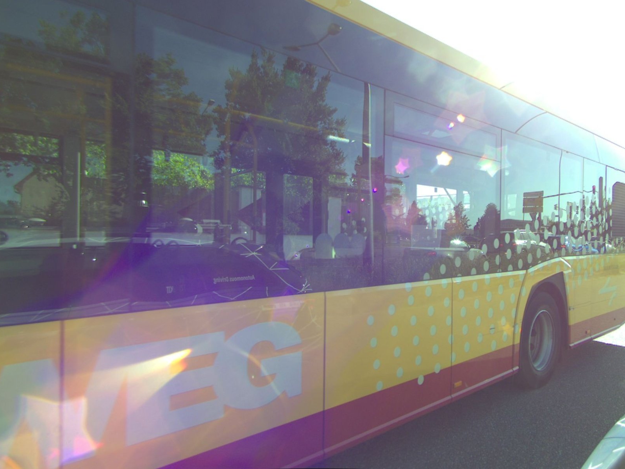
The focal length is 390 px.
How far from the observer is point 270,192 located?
15.8 feet

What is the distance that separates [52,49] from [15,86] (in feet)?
6.68

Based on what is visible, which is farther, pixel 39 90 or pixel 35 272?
pixel 35 272

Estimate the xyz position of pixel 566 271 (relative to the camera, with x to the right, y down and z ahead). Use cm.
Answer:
(268, 37, 405)

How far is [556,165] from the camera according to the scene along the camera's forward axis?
5376 millimetres

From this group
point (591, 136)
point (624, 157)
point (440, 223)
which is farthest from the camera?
point (624, 157)

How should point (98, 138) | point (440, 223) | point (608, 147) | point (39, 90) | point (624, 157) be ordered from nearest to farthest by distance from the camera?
point (440, 223) < point (39, 90) < point (98, 138) < point (608, 147) < point (624, 157)

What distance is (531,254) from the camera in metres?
3.47

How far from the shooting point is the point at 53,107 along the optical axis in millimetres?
3036

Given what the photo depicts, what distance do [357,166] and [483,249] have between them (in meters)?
2.56

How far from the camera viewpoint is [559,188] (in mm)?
5173

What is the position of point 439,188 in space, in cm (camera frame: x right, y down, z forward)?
(230, -79, 699)

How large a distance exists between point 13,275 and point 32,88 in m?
1.52

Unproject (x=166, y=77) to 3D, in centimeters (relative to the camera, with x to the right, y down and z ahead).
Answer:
(-59, -61, 156)

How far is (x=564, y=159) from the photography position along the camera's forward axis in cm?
502

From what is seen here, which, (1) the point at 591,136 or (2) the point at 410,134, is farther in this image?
(1) the point at 591,136

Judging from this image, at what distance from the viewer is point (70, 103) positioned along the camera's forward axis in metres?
3.11

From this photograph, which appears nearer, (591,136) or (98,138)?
(98,138)

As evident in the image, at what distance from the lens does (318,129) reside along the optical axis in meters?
3.16

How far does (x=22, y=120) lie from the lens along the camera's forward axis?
3.22m

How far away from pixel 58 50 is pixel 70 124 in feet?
7.86

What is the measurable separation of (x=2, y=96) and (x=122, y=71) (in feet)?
6.96

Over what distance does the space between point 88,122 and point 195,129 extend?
1030 millimetres
